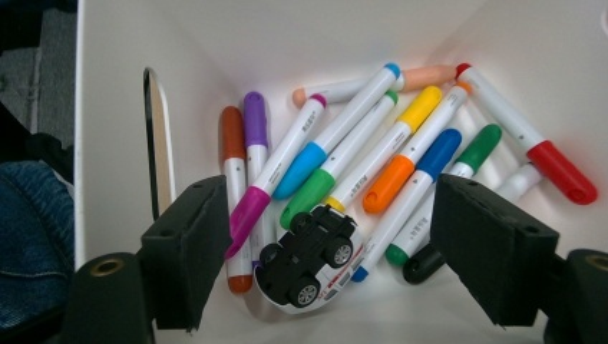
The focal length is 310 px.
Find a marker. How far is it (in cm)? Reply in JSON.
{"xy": [554, 165], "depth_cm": 20.4}
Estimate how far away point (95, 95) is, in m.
0.105
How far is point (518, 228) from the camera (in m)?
0.069
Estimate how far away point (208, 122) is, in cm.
20.4
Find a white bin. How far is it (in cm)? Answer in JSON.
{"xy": [222, 49], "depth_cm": 19.2}
